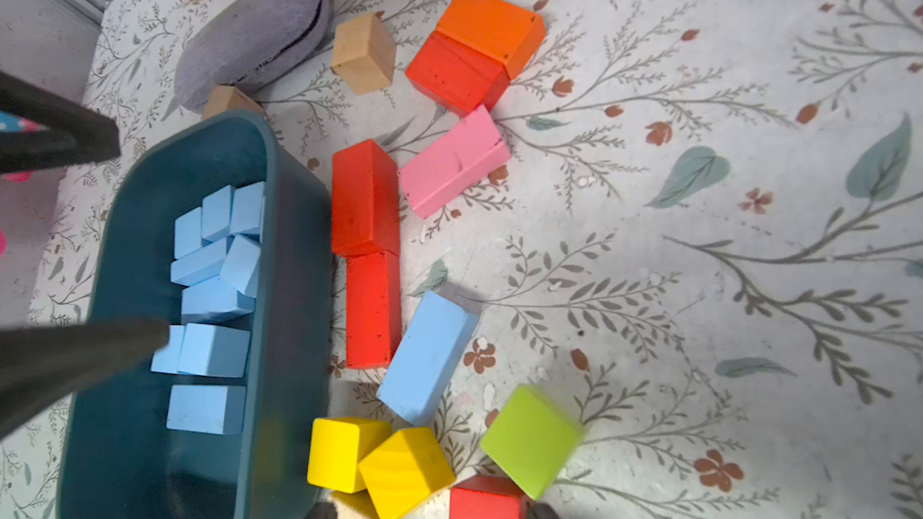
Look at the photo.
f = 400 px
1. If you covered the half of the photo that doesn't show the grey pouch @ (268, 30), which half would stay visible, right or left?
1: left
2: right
1
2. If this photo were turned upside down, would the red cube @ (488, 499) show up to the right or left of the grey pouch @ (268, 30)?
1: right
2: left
2
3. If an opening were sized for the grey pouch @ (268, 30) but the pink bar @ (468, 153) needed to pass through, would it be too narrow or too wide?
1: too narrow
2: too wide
2
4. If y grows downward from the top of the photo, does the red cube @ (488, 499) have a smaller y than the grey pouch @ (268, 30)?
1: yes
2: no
2
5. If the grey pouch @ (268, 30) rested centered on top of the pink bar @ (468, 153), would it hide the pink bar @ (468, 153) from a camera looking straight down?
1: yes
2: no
1
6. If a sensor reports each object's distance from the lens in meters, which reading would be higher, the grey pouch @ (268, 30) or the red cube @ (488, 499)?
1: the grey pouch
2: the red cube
1
